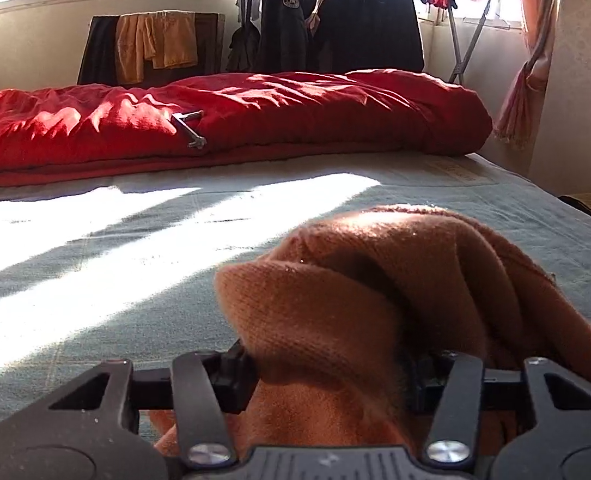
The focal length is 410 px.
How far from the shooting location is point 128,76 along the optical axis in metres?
1.577

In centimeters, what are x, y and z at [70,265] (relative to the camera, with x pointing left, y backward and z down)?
(25.8, -41.3, 2.9)

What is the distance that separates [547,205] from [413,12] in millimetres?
1363

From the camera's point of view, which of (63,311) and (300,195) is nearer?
(63,311)

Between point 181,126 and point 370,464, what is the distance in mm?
784

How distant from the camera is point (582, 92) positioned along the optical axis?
145.2 cm

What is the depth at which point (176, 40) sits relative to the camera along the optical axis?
157.3 centimetres

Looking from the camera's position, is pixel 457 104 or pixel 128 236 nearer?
pixel 128 236

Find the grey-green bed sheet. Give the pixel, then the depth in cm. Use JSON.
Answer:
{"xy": [61, 280], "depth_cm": 38.5}

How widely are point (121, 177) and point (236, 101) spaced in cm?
28.4

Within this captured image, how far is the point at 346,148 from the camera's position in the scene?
868 millimetres

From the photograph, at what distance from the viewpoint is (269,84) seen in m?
0.906

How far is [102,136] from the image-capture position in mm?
696

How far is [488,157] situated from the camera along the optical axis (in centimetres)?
221.0

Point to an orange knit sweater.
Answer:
(360,296)

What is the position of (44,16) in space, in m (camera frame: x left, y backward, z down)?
(1.485, -1.753, -1.276)

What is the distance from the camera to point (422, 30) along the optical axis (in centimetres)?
256.2

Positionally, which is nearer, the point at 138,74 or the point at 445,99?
the point at 445,99

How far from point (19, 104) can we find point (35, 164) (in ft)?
1.010
